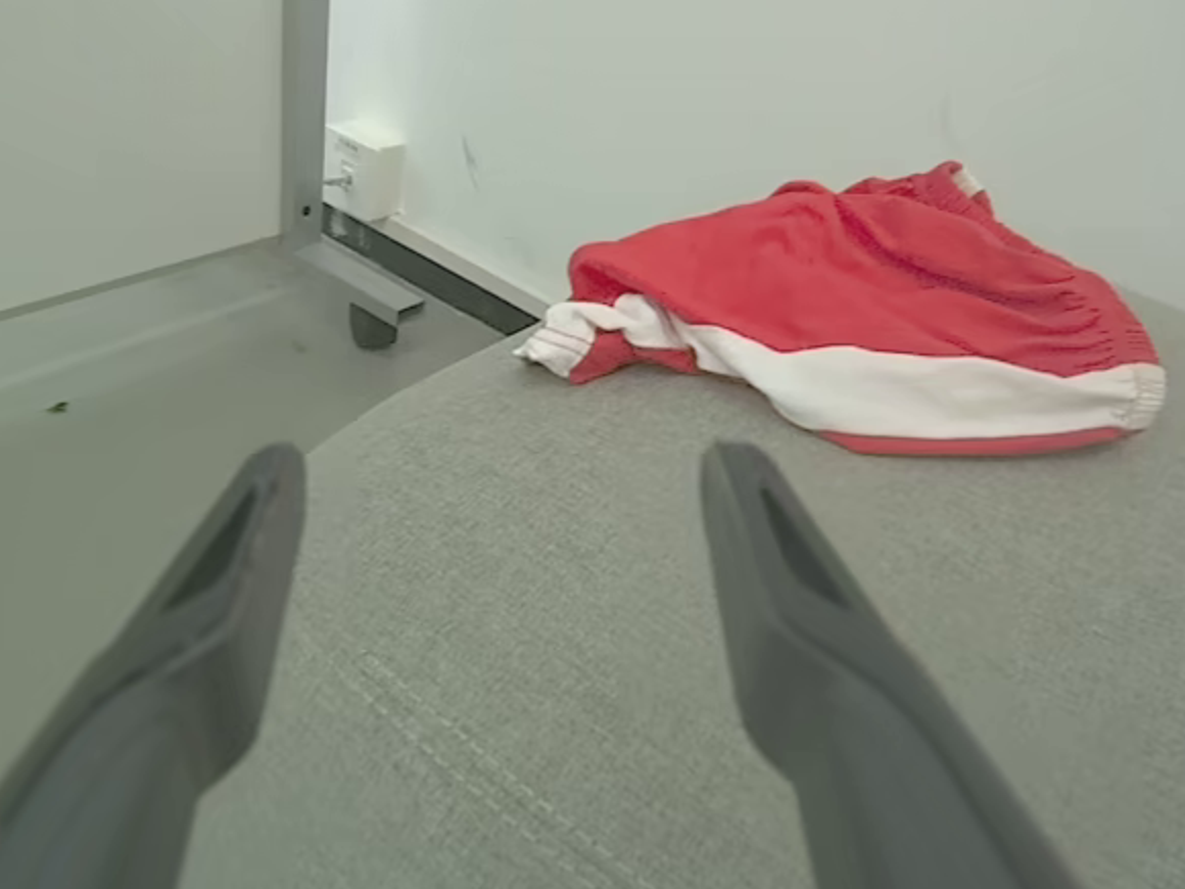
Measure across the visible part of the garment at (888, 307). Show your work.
True size ~ 21.5 cm
Opposite edges: (563, 301), (1135, 313)
Size in pixels = sqrt((1135 - 563)**2 + (313 - 301)**2) = 572 px
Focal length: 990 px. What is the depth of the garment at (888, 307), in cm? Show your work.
Depth = focal length * true size / size in pixels = 990 * 21.5 / 572 = 37.2 cm
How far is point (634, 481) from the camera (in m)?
0.340
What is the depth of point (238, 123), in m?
0.923
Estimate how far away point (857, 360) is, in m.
0.361
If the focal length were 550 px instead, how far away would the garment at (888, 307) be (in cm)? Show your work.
Depth = focal length * true size / size in pixels = 550 * 21.5 / 572 = 20.7 cm
